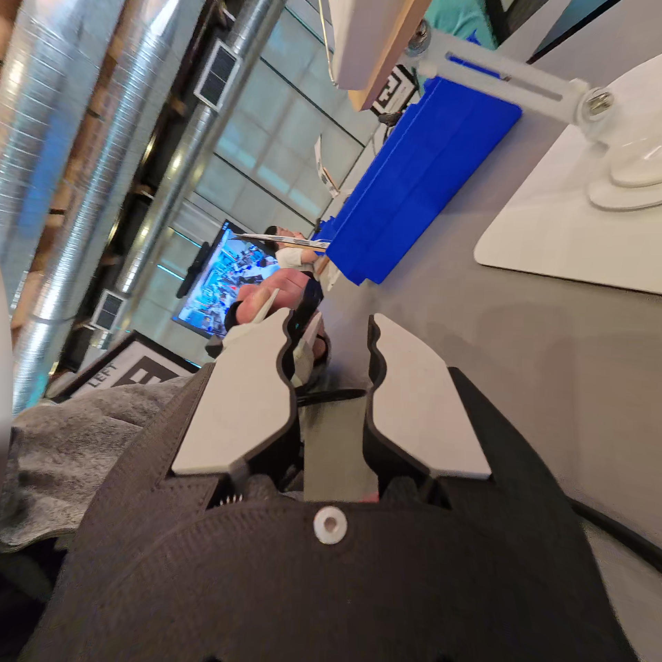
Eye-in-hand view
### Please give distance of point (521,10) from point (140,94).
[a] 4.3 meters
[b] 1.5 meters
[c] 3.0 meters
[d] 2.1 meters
a

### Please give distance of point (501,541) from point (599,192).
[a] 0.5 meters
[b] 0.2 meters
b

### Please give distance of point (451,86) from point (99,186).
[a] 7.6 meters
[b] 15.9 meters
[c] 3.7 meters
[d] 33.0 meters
c

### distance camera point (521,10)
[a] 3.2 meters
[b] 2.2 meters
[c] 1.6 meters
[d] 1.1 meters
a

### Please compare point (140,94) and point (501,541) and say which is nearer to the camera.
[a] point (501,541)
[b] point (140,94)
a

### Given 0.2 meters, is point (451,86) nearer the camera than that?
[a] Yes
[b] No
b

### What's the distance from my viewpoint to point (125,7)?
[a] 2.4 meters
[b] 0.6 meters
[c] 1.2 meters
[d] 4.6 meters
a

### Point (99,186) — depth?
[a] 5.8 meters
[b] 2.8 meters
b

